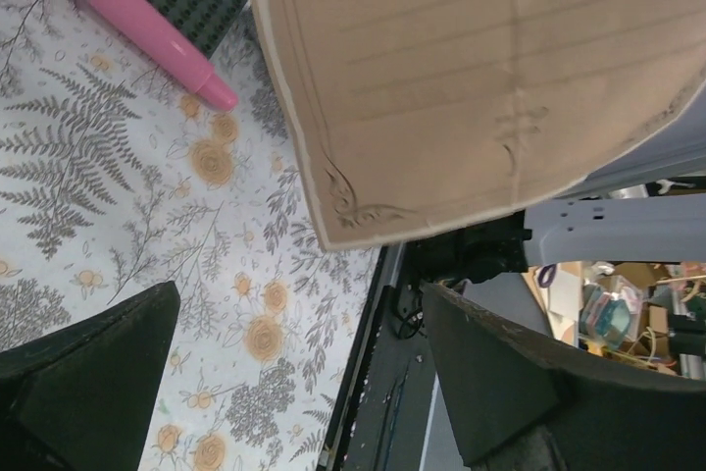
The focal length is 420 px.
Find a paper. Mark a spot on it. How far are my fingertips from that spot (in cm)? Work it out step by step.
Where the fingertips would meet: at (296, 293), depth ≈ 14.9 cm
Paper: at (461, 102), depth ≈ 16.1 cm
Forward = object depth - fingertip depth = 16.1 - 14.9 = 1.2 cm
Right of the fingertips ≈ 6.3 cm
Down from the fingertips ≈ -7.2 cm
Total distance = sqrt(forward^2 + right^2 + down^2) = sqrt(1.2^2 + 6.3^2 + (-7.2)^2) = 9.6 cm
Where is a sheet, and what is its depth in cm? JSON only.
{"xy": [79, 190], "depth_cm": 31.5}
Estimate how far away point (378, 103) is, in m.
0.164
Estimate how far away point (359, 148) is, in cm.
17.6
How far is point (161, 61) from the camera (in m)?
0.365
